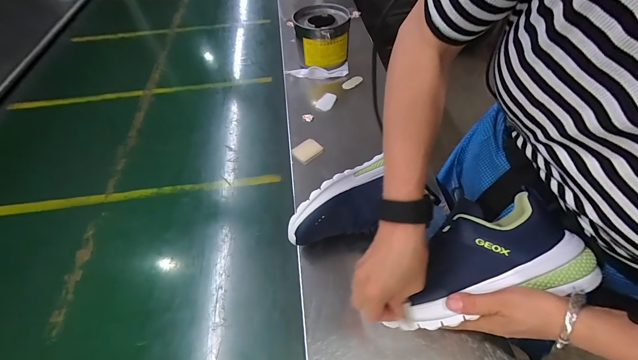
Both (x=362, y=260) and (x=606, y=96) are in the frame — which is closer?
(x=606, y=96)

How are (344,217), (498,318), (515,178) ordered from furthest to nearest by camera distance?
(344,217) > (515,178) > (498,318)

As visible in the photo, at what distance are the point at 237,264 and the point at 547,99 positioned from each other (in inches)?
17.80

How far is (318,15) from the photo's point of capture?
74.1 cm

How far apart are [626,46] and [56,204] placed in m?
0.81

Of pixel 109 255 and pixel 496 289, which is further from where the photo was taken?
pixel 109 255

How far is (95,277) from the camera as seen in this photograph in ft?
1.56

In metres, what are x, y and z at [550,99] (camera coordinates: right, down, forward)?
(0.172, -0.060, 0.213)

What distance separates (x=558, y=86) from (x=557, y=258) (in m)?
0.18

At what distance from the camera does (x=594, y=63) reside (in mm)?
183

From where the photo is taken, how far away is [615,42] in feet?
0.56

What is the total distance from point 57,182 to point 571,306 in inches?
45.05

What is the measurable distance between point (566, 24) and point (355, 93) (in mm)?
533

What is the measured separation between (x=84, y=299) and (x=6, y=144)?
0.61 meters

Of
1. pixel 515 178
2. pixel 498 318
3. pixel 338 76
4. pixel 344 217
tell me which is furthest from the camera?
pixel 338 76

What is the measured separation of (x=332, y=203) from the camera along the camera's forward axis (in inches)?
16.31

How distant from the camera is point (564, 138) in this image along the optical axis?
0.714 feet

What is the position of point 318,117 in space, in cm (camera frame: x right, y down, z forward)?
(0.0, -14.1, 65.1)

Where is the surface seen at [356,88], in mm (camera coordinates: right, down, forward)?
(93, -229, 714)

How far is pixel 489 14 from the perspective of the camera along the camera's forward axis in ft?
0.77

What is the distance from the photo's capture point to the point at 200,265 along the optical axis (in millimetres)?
483

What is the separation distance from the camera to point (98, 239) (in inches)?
20.24

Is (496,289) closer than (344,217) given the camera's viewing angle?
Yes
